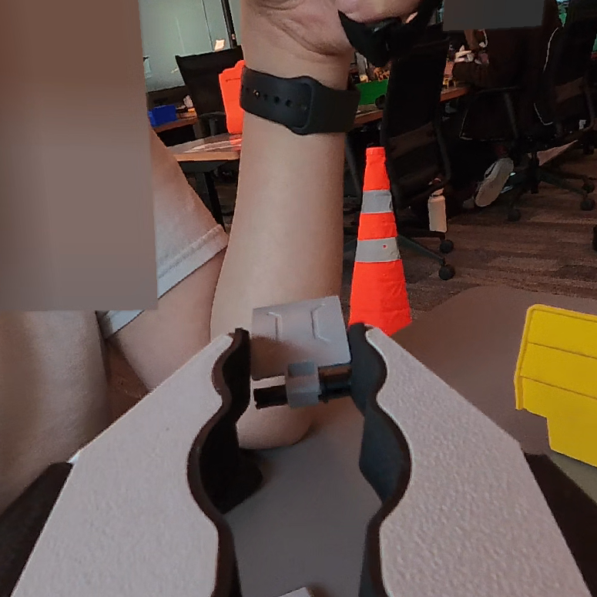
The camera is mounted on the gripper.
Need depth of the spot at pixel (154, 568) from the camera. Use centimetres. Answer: 7.3
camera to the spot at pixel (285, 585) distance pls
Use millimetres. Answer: 304
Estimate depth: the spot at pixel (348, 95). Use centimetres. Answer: 34.8
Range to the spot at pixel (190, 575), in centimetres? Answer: 7.2
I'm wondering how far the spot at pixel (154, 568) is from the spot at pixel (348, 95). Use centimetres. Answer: 31.0
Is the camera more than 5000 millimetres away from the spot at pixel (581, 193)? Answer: Nope.
